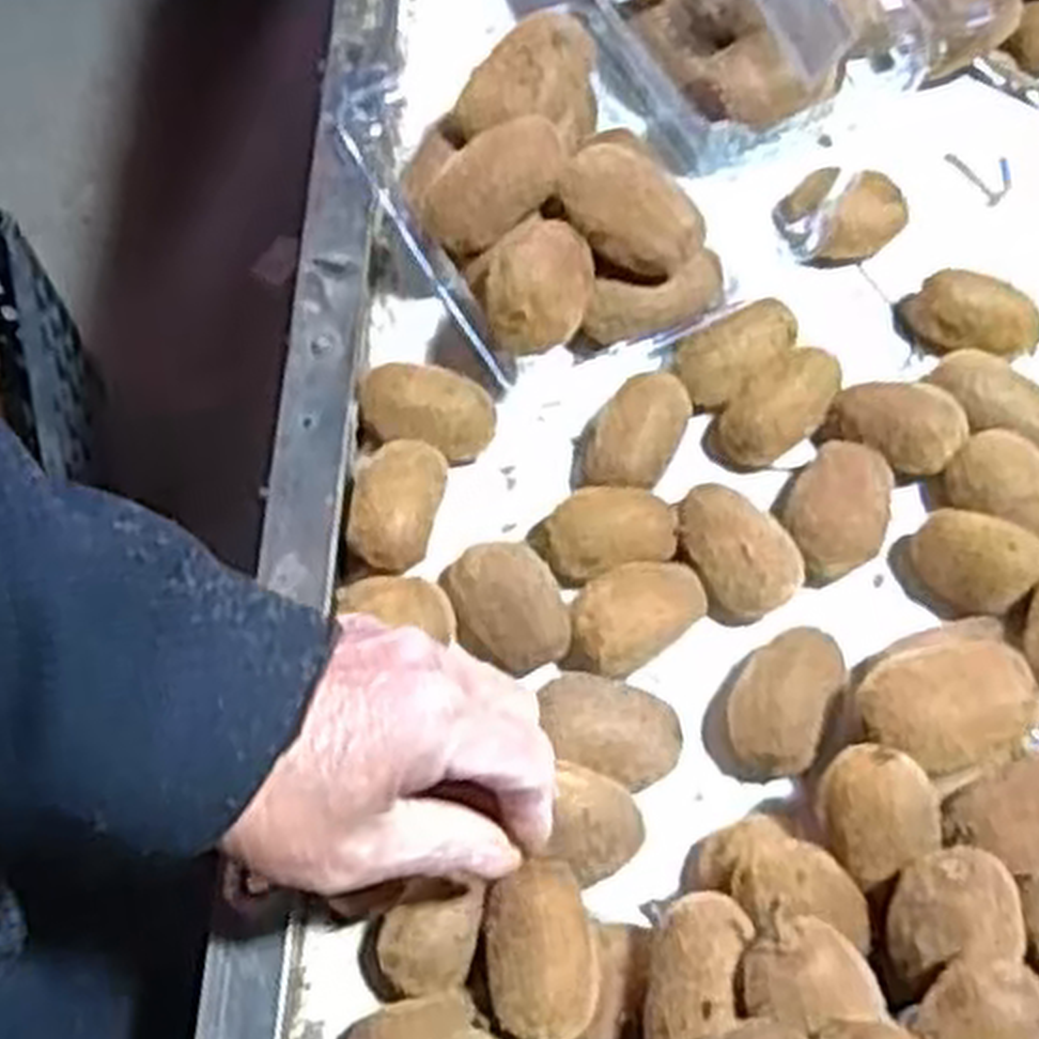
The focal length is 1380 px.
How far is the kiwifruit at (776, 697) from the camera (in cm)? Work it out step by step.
Endpoints: (792, 627), (792, 782)
Actual size ≈ 6.1 cm
Size in the image = 782 − 627 = 155 px
Depth = focal length × actual size / size in the image = 1380 × 6.1 / 155 = 54.3 cm
